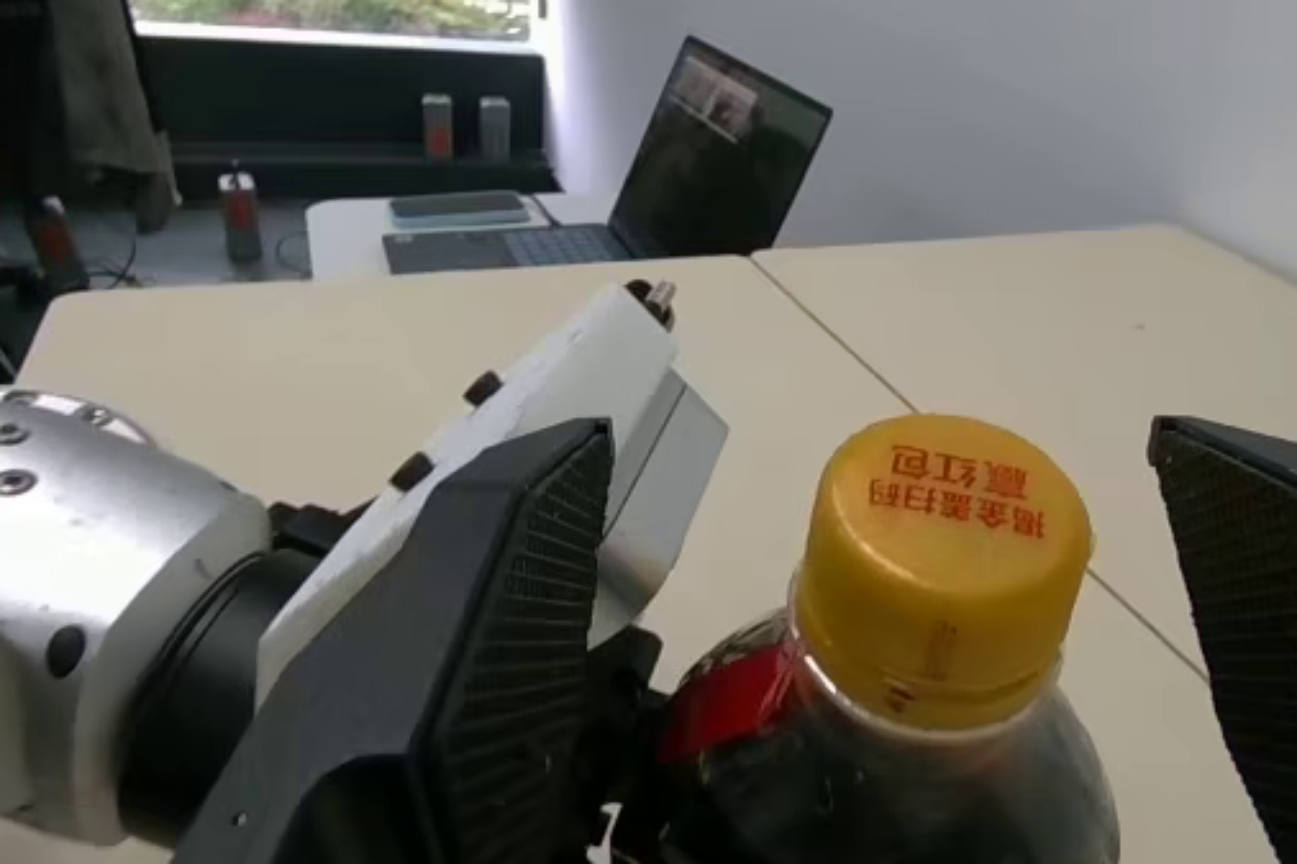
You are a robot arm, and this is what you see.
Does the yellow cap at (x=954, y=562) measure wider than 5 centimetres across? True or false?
False.
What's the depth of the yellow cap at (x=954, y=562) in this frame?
Approx. 8.6 centimetres.
